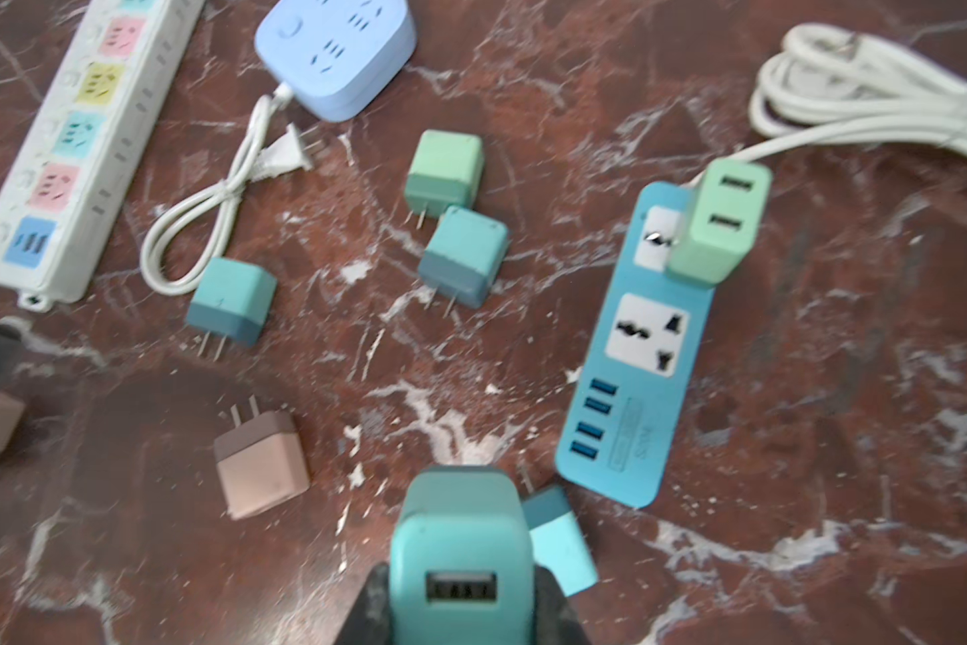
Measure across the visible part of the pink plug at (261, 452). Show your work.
Actual span ≈ 4.6 cm
Endpoints: (217, 465), (298, 442)
Apparent span = sqrt((298 - 217)^2 + (465 - 442)^2) = 84 px
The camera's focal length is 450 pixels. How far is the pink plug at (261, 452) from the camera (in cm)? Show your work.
Depth = focal length * actual span / apparent span = 450 * 4.6 / 84 = 24.6 cm
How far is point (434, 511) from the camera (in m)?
0.08
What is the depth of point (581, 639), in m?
0.07
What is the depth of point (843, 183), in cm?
26.3
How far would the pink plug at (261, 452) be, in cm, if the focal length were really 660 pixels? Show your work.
Depth = focal length * actual span / apparent span = 660 * 4.6 / 84 = 36.1 cm
